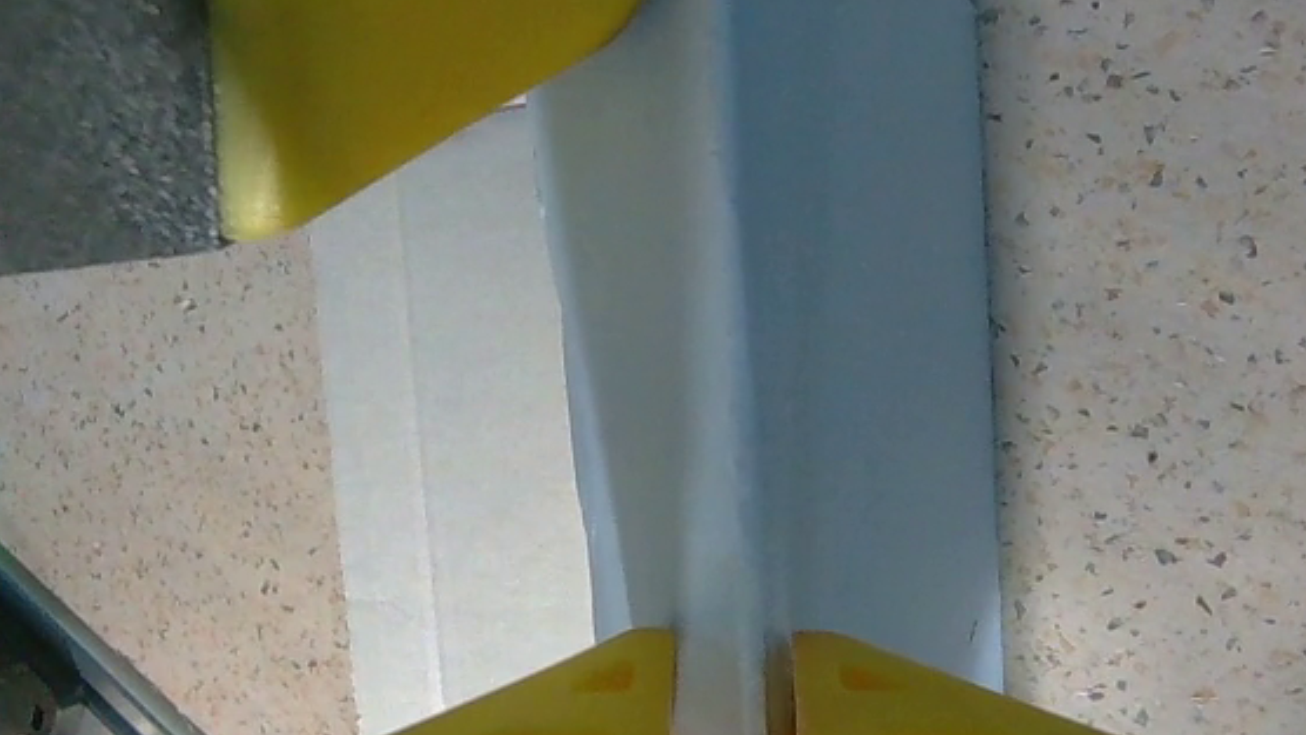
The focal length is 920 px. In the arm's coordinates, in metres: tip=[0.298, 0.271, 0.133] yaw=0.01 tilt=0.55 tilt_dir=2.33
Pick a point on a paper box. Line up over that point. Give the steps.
Paper box: pixel (792, 282)
Spot straight below the gripper: (738, 679)
Gap right in the image ~ 0.003 m
Gap up in the image ~ 0.040 m
Image right, in the arm's axes = (cos(yaw), sin(yaw)) = (cos(0.01), sin(0.01)) = (1.000, 0.010)
Image up, in the arm's axes = (-sin(yaw), cos(yaw)) = (-0.010, 1.000)
Move = gap right * image right + gap up * image up = 0.003 * (1.000, 0.010) + 0.040 * (-0.010, 1.000) = (0.003, 0.040) m
Target = tip + move = (0.298, 0.271) + (0.003, 0.040) = (0.301, 0.311) m
Length of the move = sqrt(0.003**2 + 0.040**2) = 0.040 m
Lined up to begin with (within 0.02 m)? 0.040 >= 0.02, so no
